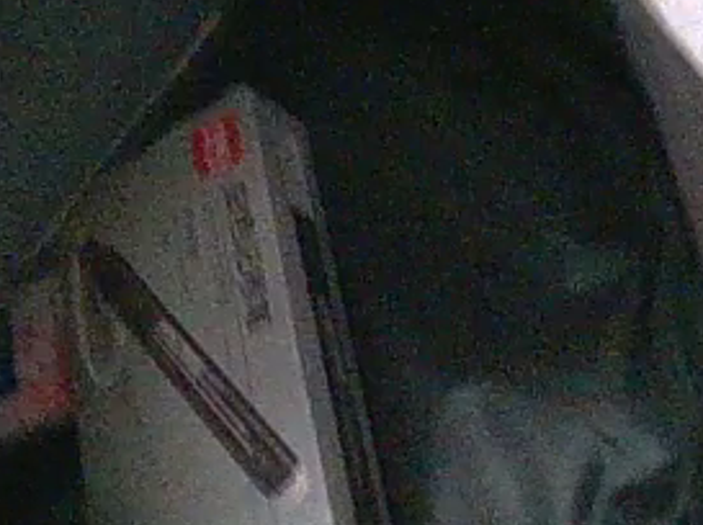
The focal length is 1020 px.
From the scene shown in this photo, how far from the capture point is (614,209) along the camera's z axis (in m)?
0.282

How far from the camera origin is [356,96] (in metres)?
0.330

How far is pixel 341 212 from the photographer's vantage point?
320 millimetres

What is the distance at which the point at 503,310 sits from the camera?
0.290 meters

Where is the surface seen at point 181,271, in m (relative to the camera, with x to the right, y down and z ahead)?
(-0.050, 0.003, 0.303)

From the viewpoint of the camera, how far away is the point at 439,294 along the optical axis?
0.300 m

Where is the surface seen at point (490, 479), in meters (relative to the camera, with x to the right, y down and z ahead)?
(0.039, 0.061, 0.277)

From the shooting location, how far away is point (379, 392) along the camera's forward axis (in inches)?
11.70

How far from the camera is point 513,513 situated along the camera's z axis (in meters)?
0.271

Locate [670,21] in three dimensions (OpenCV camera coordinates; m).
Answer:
(0.091, -0.068, 0.299)

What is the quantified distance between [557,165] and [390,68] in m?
0.066

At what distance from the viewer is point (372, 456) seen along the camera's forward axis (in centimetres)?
28.7

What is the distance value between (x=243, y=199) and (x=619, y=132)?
107 mm

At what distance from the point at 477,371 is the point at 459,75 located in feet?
0.300

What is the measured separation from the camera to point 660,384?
26.2cm
